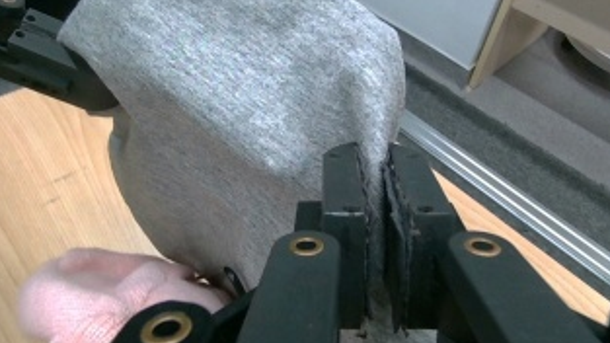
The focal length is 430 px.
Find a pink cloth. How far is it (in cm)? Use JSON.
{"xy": [96, 285], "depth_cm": 15.0}
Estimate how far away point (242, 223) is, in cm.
14.9
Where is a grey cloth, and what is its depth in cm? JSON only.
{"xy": [248, 63], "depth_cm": 12.7}
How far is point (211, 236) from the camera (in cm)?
17.0
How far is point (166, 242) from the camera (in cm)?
19.5
